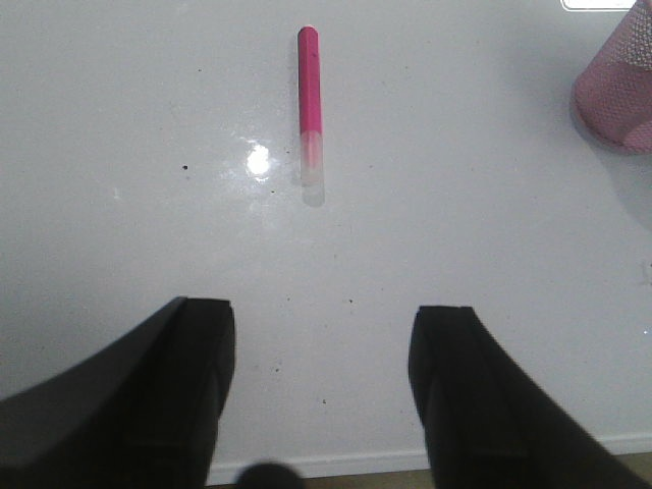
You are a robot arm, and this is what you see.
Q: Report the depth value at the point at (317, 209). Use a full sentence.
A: The point at (317, 209) appears at a camera distance of 0.329 meters.
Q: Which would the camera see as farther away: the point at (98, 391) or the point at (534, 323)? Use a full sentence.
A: From the camera's viewpoint, the farther of the point at (98, 391) and the point at (534, 323) is the point at (534, 323).
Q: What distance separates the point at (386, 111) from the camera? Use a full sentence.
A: In this image, the depth of the point at (386, 111) is roughly 0.365 meters.
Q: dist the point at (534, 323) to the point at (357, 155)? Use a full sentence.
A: As the crow flies, the point at (534, 323) to the point at (357, 155) is 0.156 meters.
